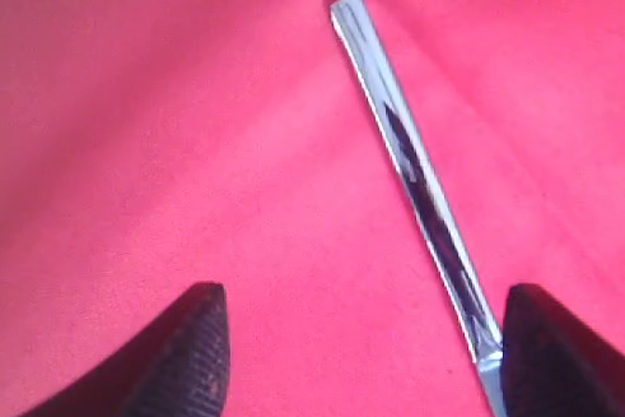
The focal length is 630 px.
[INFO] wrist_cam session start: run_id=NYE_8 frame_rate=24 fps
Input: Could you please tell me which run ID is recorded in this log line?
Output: The run ID recorded in the log line is NYE_8.
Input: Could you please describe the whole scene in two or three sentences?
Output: A long, narrow, shiny silver object lies diagonally across a bright pink surface that looks like cloth. Two dark, ridged gripper fingers reach in from the lower left and lower right corners. The lower end of the silver object runs out of the frame beside the right finger.
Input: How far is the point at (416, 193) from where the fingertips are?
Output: 6.6cm
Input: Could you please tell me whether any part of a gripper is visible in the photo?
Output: Yes, it is.
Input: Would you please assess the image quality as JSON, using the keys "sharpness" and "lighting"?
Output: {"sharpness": "soft, with low detail", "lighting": "bright overall, with some darker shading toward the left"}
